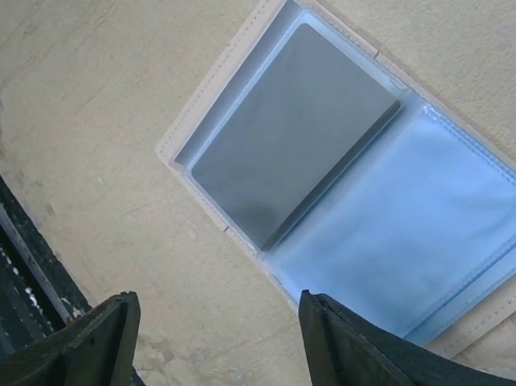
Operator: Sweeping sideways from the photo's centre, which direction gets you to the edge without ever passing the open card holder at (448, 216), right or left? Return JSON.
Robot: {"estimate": "left"}
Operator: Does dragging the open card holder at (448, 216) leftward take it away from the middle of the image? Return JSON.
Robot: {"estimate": "no"}
